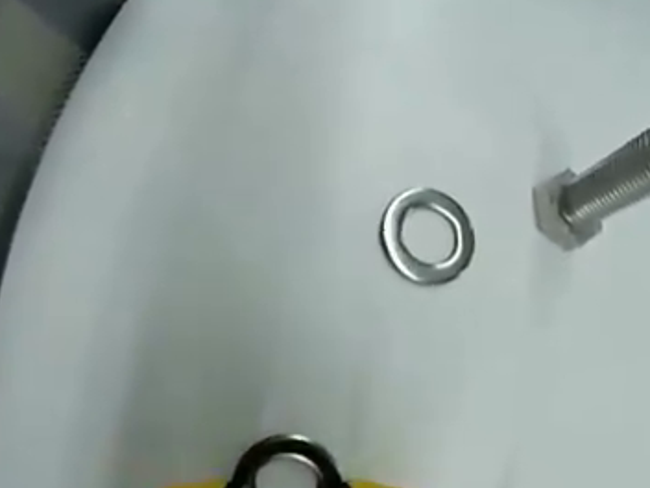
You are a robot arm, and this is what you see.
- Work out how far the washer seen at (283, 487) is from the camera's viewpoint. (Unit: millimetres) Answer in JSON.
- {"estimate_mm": 109}
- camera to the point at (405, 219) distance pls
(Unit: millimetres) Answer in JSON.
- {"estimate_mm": 137}
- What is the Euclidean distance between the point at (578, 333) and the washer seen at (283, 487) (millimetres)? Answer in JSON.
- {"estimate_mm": 128}
